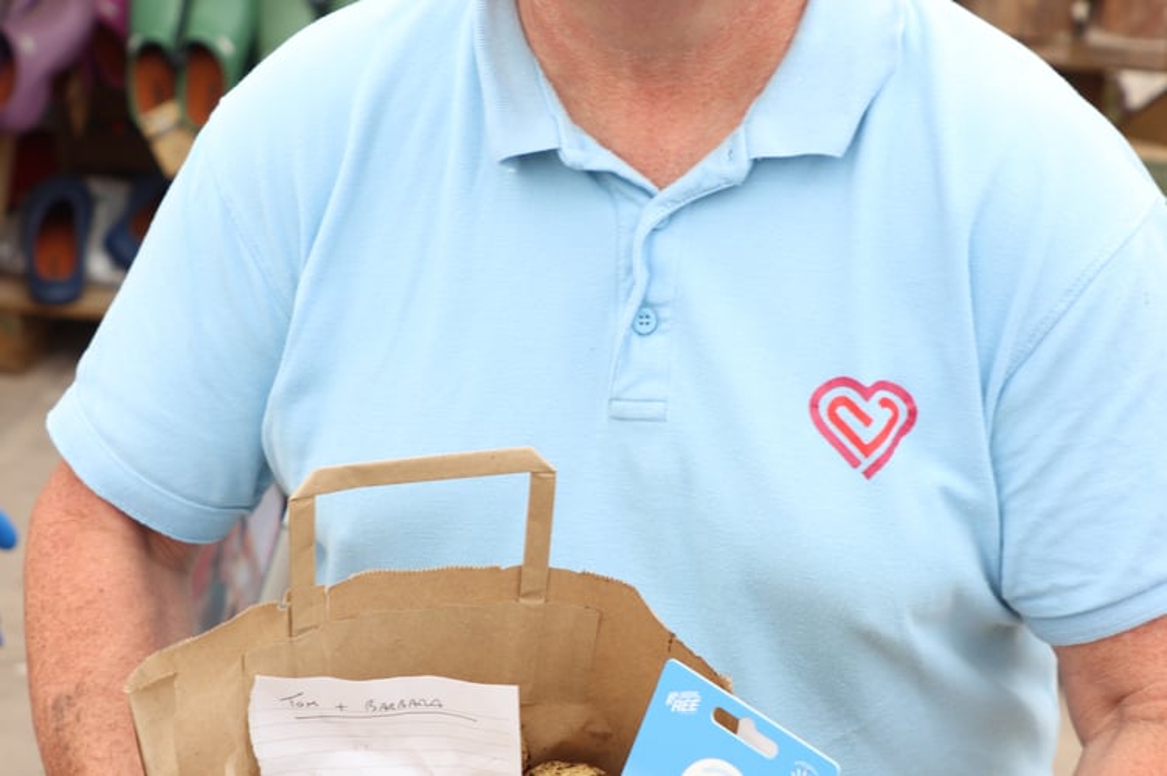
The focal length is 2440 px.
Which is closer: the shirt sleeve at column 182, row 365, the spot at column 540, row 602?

the spot at column 540, row 602

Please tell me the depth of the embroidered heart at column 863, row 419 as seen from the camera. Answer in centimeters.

roughly 118.3 cm

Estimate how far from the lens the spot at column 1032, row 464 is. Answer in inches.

roughly 46.5 in

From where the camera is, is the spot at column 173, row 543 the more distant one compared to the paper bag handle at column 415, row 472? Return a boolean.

true

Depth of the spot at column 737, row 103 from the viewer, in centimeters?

roughly 123.8 cm

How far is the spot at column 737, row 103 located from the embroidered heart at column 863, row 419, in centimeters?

roughly 17.8 cm

